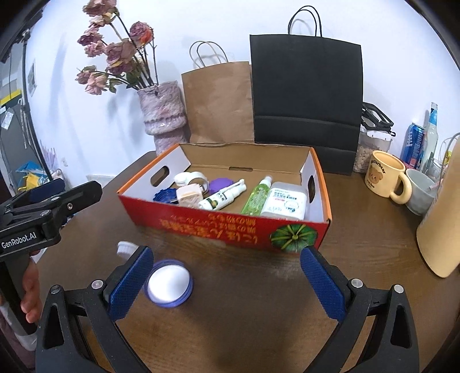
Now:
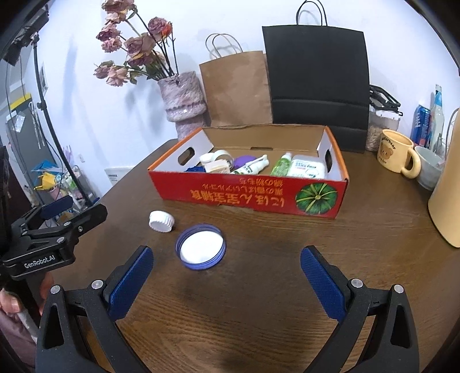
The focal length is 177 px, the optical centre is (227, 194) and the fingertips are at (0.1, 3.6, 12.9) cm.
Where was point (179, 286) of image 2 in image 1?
[146, 322]
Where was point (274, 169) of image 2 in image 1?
[251, 197]
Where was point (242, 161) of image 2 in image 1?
[217, 185]
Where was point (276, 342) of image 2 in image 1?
out of view
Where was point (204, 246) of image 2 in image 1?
[171, 282]
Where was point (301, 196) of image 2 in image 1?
[276, 235]
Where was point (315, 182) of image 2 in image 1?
[292, 223]
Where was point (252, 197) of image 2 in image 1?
[222, 232]
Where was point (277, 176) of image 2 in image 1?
[250, 214]
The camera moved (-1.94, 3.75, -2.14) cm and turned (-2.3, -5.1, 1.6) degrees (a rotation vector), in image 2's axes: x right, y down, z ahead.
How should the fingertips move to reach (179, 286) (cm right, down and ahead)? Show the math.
In image 1: (146, 322)
Lens distortion: too large to triangulate
Depth: about 19.2 cm
Right of the camera: about -6.0 cm
Down from the camera: about 11.5 cm
Offset = (right, down, depth) - fingertips = (-6.0, 11.5, 19.2) - (0.1, 3.6, 12.9) = (-6.1, 7.9, 6.3) cm
Between the fingers? no
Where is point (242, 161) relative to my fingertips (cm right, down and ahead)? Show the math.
In image 1: (217, 185)
Lens distortion: small
With the camera's turn undone = (217, 185) rotated by (2.3, 5.1, -1.6) degrees = (232, 178)
Parallax in y = 178 - 161 = 17 px
Pixels from centre = 178 - 194 = -16 px
Depth = (focal length * move down - pixels from centre * move ahead) / parallax = (177 * 3.75 - (-16) * (-2.14)) / 17 = (663.75 - 34.24) / 17 = 629.51 / 17 = 37.0 cm
Right of the camera = (x - centre x) * depth / focal length = (242 - 227) * 37.0 / 177 = 3.1 cm
Down from the camera = (y - centre y) * depth / focal length = (161 - 194) * 37.0 / 177 = -6.9 cm
Offset = (right, down, depth) - fingertips = (3.1, -6.9, 37.0) - (0.1, 3.6, 12.9) = (3.0, -10.5, 24.1) cm
Between the fingers? no
